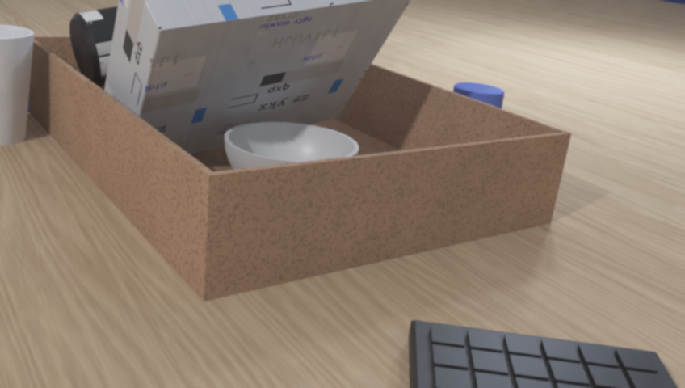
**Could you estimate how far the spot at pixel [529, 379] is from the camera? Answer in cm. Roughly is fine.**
Relative to the camera, the spot at pixel [529, 379] sits at a depth of 33 centimeters.

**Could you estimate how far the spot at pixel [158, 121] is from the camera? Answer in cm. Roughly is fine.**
Relative to the camera, the spot at pixel [158, 121] sits at a depth of 53 centimeters.

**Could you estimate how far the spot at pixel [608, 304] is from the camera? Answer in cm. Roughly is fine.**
Relative to the camera, the spot at pixel [608, 304] sits at a depth of 44 centimeters.

